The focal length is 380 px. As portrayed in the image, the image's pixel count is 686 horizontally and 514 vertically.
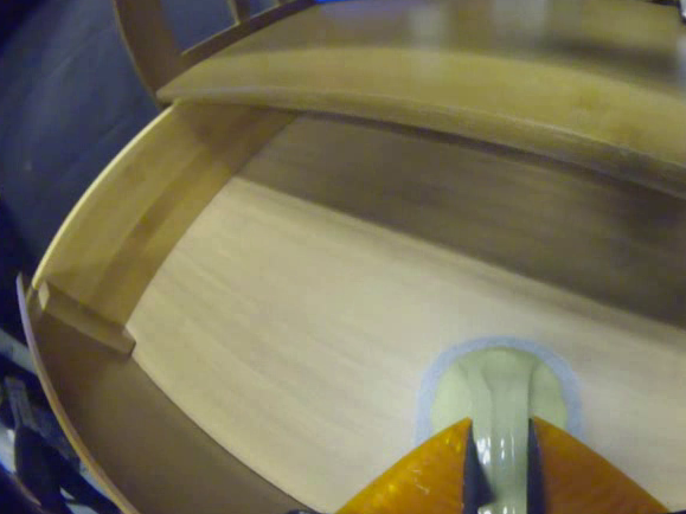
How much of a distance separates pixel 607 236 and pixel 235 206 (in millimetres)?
294

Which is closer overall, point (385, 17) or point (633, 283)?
point (633, 283)

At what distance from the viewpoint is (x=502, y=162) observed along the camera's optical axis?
0.256 metres

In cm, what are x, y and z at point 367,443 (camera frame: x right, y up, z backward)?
(0.4, -10.7, -17.5)

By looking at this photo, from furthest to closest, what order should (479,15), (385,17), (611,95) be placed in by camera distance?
1. (385,17)
2. (479,15)
3. (611,95)

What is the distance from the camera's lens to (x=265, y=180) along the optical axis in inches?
13.12

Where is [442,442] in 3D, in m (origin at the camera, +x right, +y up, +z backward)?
(0.029, -0.073, -0.115)

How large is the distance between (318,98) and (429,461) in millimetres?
168

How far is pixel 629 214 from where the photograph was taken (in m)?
0.195

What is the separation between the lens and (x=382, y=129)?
32.3cm

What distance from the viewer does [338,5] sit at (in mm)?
297

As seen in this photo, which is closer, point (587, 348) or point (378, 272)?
point (587, 348)

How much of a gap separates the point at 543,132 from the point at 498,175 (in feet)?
0.525

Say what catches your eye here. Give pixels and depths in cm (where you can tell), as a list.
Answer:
- pale spoon (500,398)
- table (569,65): 11.8 cm

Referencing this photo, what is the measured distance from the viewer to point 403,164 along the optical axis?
288 mm

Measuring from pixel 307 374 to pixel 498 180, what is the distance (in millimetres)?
194

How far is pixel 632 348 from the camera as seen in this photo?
0.150 metres

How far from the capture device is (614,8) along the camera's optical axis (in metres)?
0.165
